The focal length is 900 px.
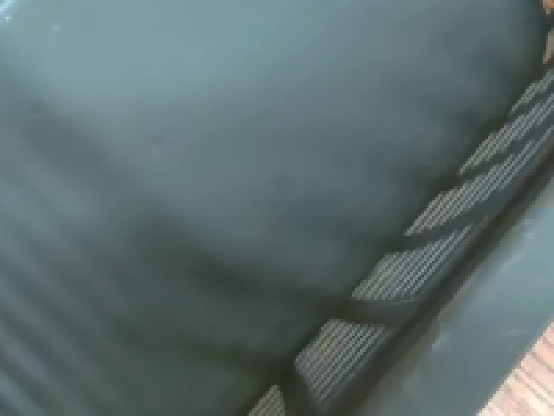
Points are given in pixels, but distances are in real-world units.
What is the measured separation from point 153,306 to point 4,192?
91 millimetres

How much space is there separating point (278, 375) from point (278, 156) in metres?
0.102

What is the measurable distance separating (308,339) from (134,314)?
82 mm

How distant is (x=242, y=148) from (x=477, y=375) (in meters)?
0.304

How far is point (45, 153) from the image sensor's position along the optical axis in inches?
17.36

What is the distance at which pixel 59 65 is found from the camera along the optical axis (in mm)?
447

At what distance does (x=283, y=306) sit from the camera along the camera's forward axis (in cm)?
42.5

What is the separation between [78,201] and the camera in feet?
1.433

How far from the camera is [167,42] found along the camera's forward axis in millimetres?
447

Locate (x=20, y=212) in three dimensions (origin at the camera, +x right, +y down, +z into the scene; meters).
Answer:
(-0.121, 0.001, 0.437)

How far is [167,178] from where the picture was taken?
43.7 centimetres

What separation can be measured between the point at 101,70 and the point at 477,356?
33.8 centimetres

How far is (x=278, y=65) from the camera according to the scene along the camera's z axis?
1.452 ft

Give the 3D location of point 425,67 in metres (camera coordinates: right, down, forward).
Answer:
(0.074, -0.070, 0.439)

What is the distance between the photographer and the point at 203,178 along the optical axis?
0.436 meters

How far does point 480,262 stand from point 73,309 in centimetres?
31.1

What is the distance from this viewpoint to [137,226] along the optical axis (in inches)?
17.09

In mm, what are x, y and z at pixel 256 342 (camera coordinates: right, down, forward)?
(-9, 61, 423)
